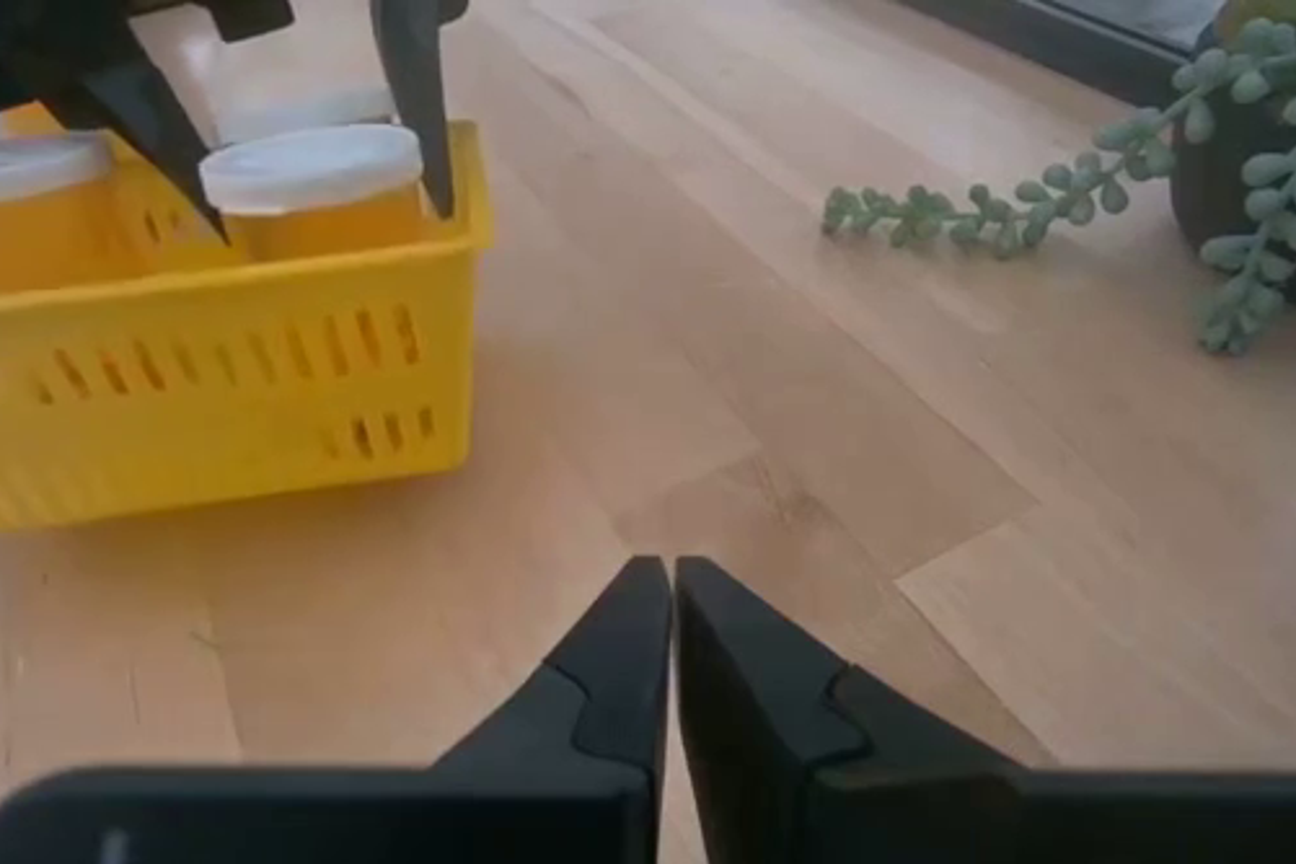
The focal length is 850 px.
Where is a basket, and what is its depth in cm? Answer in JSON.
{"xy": [203, 384], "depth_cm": 17.1}
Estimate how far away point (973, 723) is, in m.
0.17
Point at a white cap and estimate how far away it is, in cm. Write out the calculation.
Pixel: (306, 169)
Endpoints: (202, 185), (417, 153)
Size in the image = sqrt((417 - 202)^2 + (185 - 153)^2) = 217 px
Actual size: about 4.8 cm
Distance from the camera = focal length * actual size / size in the image = 850 * 4.8 / 217 = 18.8 cm
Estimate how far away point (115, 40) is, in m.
0.20
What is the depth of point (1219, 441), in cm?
22.0
